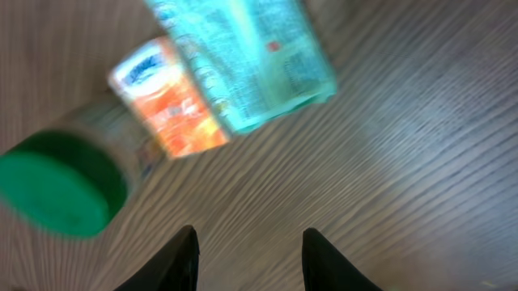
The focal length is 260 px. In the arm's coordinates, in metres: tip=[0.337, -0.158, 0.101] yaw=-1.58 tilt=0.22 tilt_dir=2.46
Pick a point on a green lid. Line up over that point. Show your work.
Green lid: pixel (58, 187)
Where the gripper would land: (278, 107)
Offset right in the picture ≈ -0.110 m
Offset up in the picture ≈ -0.015 m
Picture right, in the arm's axes = (cos(yaw), sin(yaw)) = (cos(-1.58), sin(-1.58)) = (-0.009, -1.000)
Picture up, in the arm's axes = (-sin(yaw), cos(yaw)) = (1.000, -0.009)
Move = offset right × picture right + offset up × picture up = -0.110 × (-0.009, -1.000) + (-0.015) × (1.000, -0.009) = (-0.014, 0.110) m
Target = tip + move = (0.337, -0.158) + (-0.014, 0.110) = (0.323, -0.048) m
Distance to move = √((-0.014)² + 0.110²) = 0.111 m
Lined up before the move (within 0.02 m)? 0.111 ≥ 0.02, so no
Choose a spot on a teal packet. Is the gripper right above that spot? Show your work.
Teal packet: pixel (245, 40)
Where the gripper would land: (278, 107)
Offset right in the picture ≈ -0.018 m
Offset up in the picture ≈ 0.050 m
Picture right, in the arm's axes = (cos(yaw), sin(yaw)) = (cos(-1.58), sin(-1.58)) = (-0.009, -1.000)
Picture up, in the arm's axes = (-sin(yaw), cos(yaw)) = (1.000, -0.009)
Move = offset right × picture right + offset up × picture up = -0.018 × (-0.009, -1.000) + 0.050 × (1.000, -0.009) = (0.050, 0.018) m
Target = tip + move = (0.337, -0.158) + (0.050, 0.018) = (0.387, -0.140) m
Distance to move = √(0.050² + 0.018²) = 0.053 m
Lined up (within 0.02 m)? 0.053 ≥ 0.02, so no
